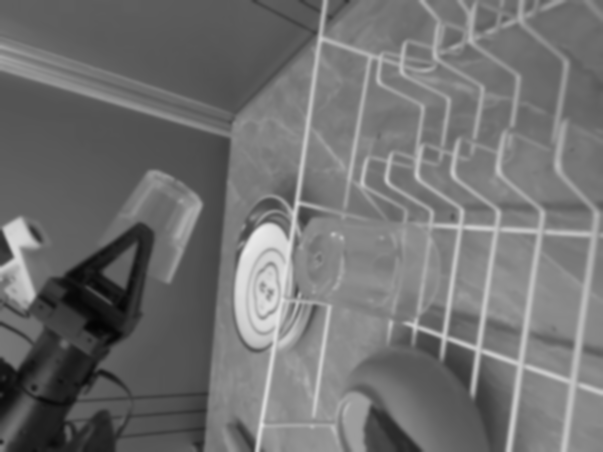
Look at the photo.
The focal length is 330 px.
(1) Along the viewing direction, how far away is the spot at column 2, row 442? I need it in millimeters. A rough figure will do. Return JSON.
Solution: {"value_mm": 219}
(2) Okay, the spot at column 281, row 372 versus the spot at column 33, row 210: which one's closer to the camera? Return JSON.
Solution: {"value": "spot at column 281, row 372"}
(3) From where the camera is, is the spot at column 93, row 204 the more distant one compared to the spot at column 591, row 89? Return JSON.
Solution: {"value": true}
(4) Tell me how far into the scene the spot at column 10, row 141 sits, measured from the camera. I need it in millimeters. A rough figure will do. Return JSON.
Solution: {"value_mm": 564}
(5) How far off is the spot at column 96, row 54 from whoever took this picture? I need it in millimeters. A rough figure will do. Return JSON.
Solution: {"value_mm": 609}
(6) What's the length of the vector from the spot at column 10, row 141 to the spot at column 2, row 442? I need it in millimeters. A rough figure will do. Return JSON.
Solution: {"value_mm": 578}
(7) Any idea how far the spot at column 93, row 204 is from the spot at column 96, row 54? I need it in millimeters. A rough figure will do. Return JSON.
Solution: {"value_mm": 283}
